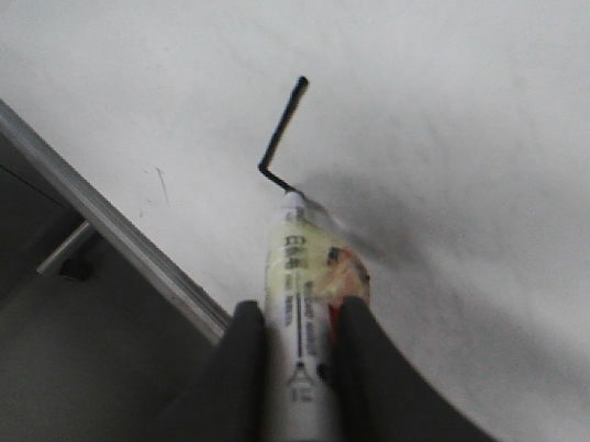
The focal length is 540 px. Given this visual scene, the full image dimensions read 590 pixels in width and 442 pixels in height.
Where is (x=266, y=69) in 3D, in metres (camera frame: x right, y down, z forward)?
(-0.010, -0.055, 0.192)

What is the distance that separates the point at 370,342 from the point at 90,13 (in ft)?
0.72

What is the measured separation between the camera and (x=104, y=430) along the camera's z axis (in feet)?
4.04

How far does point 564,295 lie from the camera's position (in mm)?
153

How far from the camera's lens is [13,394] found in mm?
1272

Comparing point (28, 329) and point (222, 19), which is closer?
point (222, 19)

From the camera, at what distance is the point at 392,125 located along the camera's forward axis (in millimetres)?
168

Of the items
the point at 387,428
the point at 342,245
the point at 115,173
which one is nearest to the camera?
the point at 387,428

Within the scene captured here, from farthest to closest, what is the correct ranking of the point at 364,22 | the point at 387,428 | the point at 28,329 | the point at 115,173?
the point at 28,329
the point at 115,173
the point at 364,22
the point at 387,428

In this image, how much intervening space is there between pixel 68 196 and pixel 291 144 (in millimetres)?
165

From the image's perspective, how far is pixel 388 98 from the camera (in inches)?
6.55

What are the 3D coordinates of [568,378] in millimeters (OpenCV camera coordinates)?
(80, 46, 160)

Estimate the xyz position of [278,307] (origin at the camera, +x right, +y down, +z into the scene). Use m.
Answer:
(-0.003, 0.018, 0.111)

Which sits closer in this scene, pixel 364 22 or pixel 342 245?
pixel 342 245

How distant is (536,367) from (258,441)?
0.368ft

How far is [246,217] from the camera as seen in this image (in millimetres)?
224

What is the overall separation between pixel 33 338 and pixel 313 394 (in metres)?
1.40

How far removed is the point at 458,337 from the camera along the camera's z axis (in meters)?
0.18

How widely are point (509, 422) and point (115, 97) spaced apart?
21.2 cm

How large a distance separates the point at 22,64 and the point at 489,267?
27.0 centimetres

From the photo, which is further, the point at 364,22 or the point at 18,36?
the point at 18,36

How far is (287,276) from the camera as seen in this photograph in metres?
0.12

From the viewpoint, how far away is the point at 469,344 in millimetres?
178
